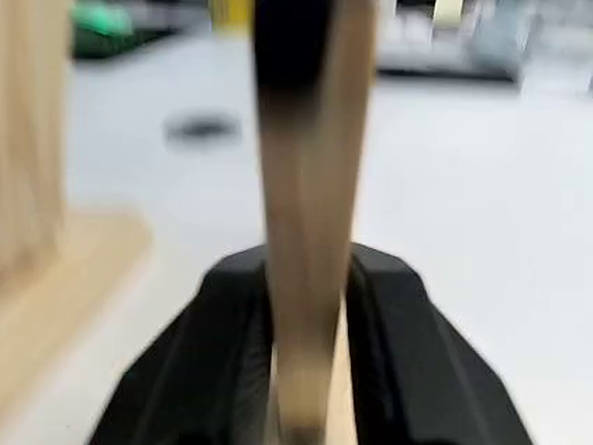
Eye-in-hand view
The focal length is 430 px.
**the camera and the surface at (311,293) less than 0.05 metres apart? (yes/no)**
no

**Estimate the camera's range to the surface at (366,302). Report lengths in m. No need to be exact. Digits only.**
0.07

**Do you think the surface at (10,309) or the surface at (323,192) is closer to the camera?**
surface at (323,192)

**Is the surface at (516,437) nearer the camera than the surface at (578,80) is? (yes/no)**
yes

**Estimate the camera's range to the surface at (334,182). Report lengths in m. No need to be exact. Digits only.**
0.06

**how far between the surface at (311,293) and the surface at (10,309)
Report lengths in m. No need to be exact. Digits only.**
0.12

**distance the surface at (334,182) and the surface at (578,80)
Report lengths in m. No need to be exact. Digits only.**
0.51

